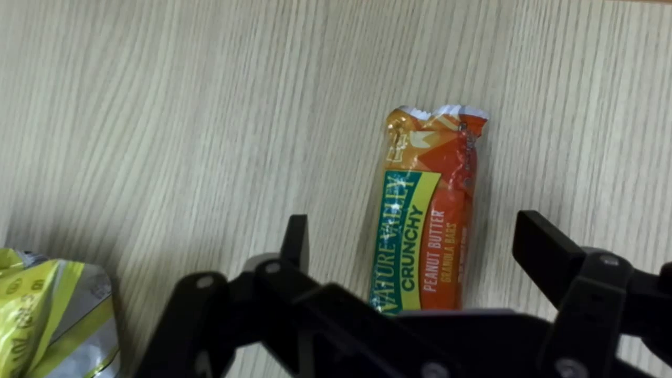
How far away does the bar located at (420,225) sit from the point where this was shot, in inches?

Somewhere near 6.4 inches.

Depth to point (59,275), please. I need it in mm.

Maybe 143 millimetres.

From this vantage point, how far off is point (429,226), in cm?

It's about 16.2 centimetres away.

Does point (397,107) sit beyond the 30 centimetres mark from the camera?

no

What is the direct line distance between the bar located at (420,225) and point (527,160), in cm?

~6.6 centimetres

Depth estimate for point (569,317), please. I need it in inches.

Somewhere near 3.2 inches.

